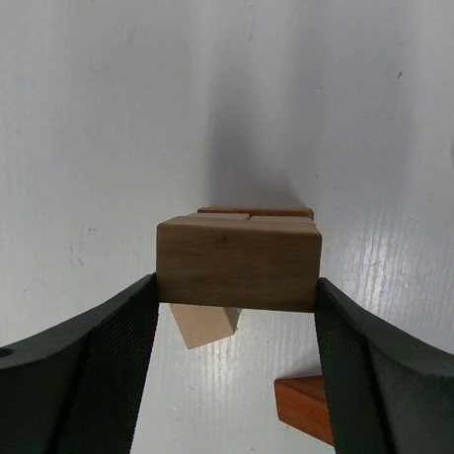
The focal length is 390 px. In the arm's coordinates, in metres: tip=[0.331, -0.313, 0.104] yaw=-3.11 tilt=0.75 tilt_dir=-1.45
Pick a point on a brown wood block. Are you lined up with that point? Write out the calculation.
Brown wood block: pixel (238, 264)
Where the gripper would land if it went straight down: (235, 284)
Gap right in the picture ~ 0.001 m
Gap up in the picture ~ 0.010 m
Picture right, in the arm's axes = (cos(yaw), sin(yaw)) = (cos(-3.11), sin(-3.11)) = (-1.000, -0.032)
Picture up, in the arm's axes = (-sin(yaw), cos(yaw)) = (0.032, -1.000)
Move = gap right * picture right + gap up * picture up = 0.001 * (-1.000, -0.032) + 0.010 * (0.032, -1.000) = (-0.001, -0.010) m
New position = tip + move = (0.331, -0.313) + (-0.001, -0.010) = (0.330, -0.323) m
Distance to move = sqrt((-0.001)**2 + (-0.010)**2) = 0.010 m
Lined up (within 0.02 m)? 0.010 < 0.02, so yes
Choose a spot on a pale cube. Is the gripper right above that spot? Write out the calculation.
Pale cube: pixel (203, 323)
Where the gripper would land if it went straight down: (235, 284)
Gap right in the picture ~ -0.026 m
Gap up in the picture ~ -0.041 m
Picture right, in the arm's axes = (cos(yaw), sin(yaw)) = (cos(-3.11), sin(-3.11)) = (-1.000, -0.032)
Picture up, in the arm's axes = (-sin(yaw), cos(yaw)) = (0.032, -1.000)
Move = gap right * picture right + gap up * picture up = -0.026 * (-1.000, -0.032) + (-0.041) * (0.032, -1.000) = (0.025, 0.042) m
New position = tip + move = (0.331, -0.313) + (0.025, 0.042) = (0.356, -0.271) m
Distance to move = sqrt(0.025**2 + 0.042**2) = 0.049 m
Lined up (within 0.02 m)? 0.049 >= 0.02, so no
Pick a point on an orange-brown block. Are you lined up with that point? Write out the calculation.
Orange-brown block: pixel (304, 406)
Where the gripper would land if it went straight down: (235, 284)
Gap right in the picture ~ 0.034 m
Gap up in the picture ~ -0.098 m
Picture right, in the arm's axes = (cos(yaw), sin(yaw)) = (cos(-3.11), sin(-3.11)) = (-1.000, -0.032)
Picture up, in the arm's axes = (-sin(yaw), cos(yaw)) = (0.032, -1.000)
Move = gap right * picture right + gap up * picture up = 0.034 * (-1.000, -0.032) + (-0.098) * (0.032, -1.000) = (-0.037, 0.097) m
New position = tip + move = (0.331, -0.313) + (-0.037, 0.097) = (0.294, -0.216) m
Distance to move = sqrt((-0.037)**2 + 0.097**2) = 0.104 m
Lined up (within 0.02 m)? 0.104 >= 0.02, so no
